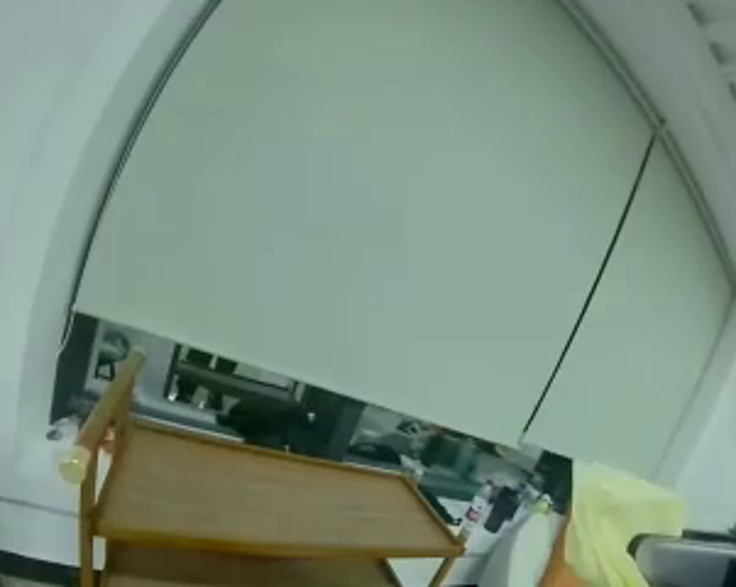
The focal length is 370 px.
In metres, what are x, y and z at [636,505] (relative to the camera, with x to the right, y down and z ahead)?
(0.150, 0.108, 0.147)

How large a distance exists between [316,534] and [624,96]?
2.11m

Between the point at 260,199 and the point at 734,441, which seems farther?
the point at 734,441

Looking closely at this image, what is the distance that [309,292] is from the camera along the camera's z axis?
1.12 m

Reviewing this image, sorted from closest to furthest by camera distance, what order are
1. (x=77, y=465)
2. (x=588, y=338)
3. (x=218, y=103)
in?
(x=77, y=465), (x=218, y=103), (x=588, y=338)

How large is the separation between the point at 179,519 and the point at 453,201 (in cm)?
116.9

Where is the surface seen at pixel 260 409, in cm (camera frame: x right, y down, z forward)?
(-42.4, 42.7, 136.3)

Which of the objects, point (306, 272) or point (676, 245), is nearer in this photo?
point (306, 272)

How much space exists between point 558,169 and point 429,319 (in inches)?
32.26

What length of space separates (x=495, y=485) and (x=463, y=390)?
1.455 ft

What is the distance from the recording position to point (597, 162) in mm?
1481

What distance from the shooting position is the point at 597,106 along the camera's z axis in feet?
4.78

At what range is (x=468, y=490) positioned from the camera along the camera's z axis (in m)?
1.59

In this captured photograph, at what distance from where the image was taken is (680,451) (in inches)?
79.54

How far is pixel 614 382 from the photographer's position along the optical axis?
66.68 inches

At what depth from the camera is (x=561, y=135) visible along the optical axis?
1398mm

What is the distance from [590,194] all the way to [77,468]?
1817 millimetres

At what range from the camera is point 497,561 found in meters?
1.16

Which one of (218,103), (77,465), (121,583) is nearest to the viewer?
(77,465)

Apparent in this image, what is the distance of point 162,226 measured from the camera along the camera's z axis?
3.189ft

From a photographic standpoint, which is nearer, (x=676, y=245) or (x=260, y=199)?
(x=260, y=199)

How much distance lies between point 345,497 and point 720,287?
3014 mm

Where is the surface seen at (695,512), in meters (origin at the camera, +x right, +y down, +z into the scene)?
(2.616, 1.548, 1.879)
